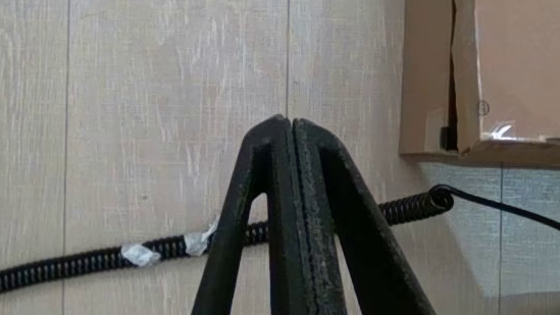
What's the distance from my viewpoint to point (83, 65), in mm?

642 millimetres

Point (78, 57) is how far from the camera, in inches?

25.3 inches

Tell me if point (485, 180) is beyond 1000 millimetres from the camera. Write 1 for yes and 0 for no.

0

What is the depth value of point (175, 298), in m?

0.647 metres

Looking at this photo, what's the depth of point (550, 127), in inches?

18.4 inches

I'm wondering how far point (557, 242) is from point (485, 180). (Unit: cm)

9.5 centimetres

